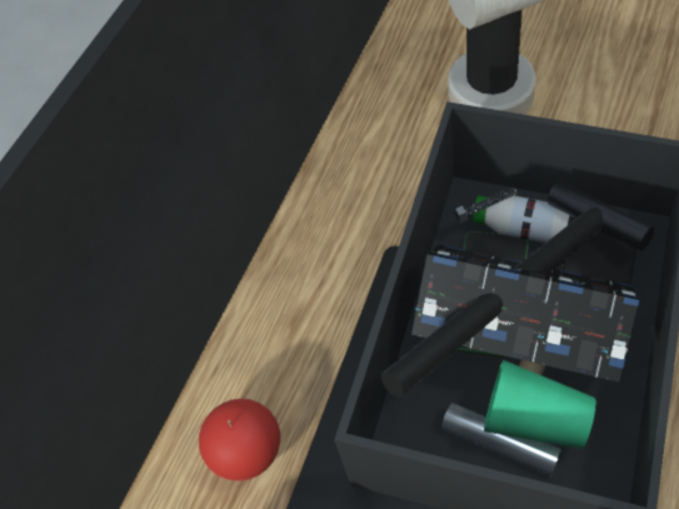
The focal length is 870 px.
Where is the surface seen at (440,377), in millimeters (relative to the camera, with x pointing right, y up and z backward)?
(101, -122, -858)

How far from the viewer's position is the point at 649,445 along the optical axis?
0.708 meters

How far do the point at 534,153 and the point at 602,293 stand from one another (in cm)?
22.4

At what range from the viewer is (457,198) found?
0.973 m

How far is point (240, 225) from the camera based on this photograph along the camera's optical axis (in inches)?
52.09

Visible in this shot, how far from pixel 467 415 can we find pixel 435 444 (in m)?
0.044

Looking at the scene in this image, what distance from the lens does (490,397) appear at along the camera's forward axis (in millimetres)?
840

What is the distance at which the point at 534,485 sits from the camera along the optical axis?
26.46 inches

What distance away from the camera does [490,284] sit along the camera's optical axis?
76.0cm

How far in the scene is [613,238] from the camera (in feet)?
2.896

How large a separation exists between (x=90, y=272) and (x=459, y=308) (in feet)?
1.451

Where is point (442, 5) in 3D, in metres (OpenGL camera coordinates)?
(0.138, 0.334, -1.151)

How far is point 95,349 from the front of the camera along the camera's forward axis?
104.2 cm

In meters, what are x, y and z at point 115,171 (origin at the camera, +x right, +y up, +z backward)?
(-0.246, 0.091, -0.982)

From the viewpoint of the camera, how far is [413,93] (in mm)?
1073

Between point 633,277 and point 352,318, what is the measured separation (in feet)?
0.984
